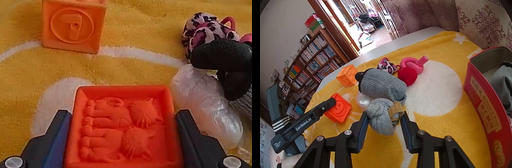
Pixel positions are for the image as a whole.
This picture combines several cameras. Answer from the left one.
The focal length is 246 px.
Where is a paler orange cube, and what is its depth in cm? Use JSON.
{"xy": [76, 19], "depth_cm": 20.0}
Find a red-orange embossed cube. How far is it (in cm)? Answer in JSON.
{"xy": [123, 142], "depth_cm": 10.3}
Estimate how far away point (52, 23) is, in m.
0.20
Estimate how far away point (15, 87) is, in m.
0.18
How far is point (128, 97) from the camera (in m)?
0.13
